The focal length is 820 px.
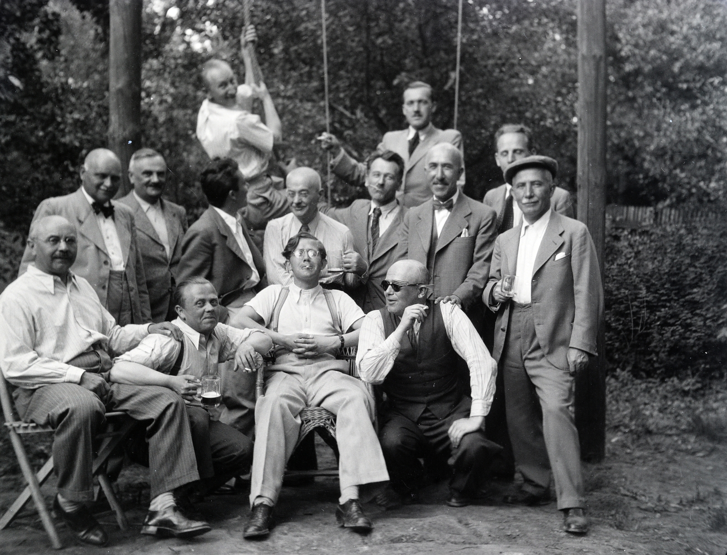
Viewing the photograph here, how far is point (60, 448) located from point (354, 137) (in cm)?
901

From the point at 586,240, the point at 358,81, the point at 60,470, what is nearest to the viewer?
the point at 60,470

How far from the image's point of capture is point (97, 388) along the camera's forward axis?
448 cm

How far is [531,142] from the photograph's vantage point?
613 centimetres

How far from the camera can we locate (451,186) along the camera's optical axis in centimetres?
552

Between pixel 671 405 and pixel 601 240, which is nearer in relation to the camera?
pixel 601 240

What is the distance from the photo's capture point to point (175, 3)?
12.6 metres

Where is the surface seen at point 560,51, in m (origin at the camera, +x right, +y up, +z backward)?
(3.15, 3.62, -13.17)

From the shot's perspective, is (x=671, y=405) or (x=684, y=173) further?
(x=684, y=173)

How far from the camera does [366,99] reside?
12.7m

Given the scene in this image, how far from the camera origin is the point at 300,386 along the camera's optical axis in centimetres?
498

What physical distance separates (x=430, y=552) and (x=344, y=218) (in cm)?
265

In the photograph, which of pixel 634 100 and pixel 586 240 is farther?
pixel 634 100

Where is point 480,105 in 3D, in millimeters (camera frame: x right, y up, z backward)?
(1827, 2672, -12812)

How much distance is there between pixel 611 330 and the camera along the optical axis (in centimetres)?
965

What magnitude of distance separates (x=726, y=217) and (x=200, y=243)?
717 cm

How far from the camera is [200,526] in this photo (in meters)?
4.33

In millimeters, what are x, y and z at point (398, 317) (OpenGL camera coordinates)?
(211, -242, -4992)

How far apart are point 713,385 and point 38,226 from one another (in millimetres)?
7582

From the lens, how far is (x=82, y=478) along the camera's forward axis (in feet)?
14.1

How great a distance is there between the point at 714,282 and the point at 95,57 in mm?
9688

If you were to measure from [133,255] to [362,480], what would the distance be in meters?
2.32

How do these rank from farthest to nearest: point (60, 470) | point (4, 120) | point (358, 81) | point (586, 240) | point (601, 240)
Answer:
point (358, 81) > point (4, 120) > point (601, 240) > point (586, 240) > point (60, 470)
